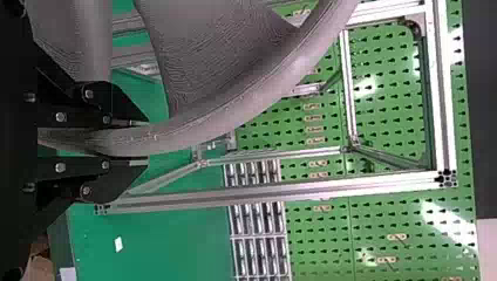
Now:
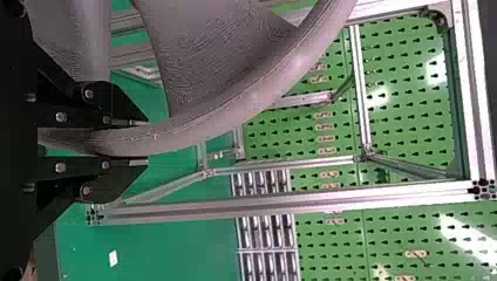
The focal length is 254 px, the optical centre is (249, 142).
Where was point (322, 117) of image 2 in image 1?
[311, 108]
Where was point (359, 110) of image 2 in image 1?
[346, 102]
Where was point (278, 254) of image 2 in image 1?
[268, 239]
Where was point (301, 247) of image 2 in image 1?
[290, 233]
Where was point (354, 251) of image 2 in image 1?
[340, 235]
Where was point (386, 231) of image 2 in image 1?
[369, 216]
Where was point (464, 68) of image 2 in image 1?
[434, 73]
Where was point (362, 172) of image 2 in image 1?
[349, 161]
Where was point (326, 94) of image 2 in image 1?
[315, 86]
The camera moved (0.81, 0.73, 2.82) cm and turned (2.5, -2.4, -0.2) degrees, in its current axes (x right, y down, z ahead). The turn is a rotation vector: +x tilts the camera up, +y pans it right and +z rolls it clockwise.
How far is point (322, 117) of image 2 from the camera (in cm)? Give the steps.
Match in image 1: (311, 108)
Lens distortion: small
Corrected for the turn = (311, 108) rotated by (-2.5, 2.4, 0.2) degrees = (322, 119)
Shift in y = 119 - 117 = 2 px, too small to triangulate
Depth by eye ≈ 106.0 cm
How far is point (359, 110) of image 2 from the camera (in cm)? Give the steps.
Match in image 1: (346, 102)
Lens distortion: small
Corrected for the turn = (346, 102) rotated by (-2.5, 2.4, 0.2) degrees = (358, 113)
Shift in y = 113 - 110 = 3 px, too small to triangulate
Depth by eye ≈ 60.9 cm
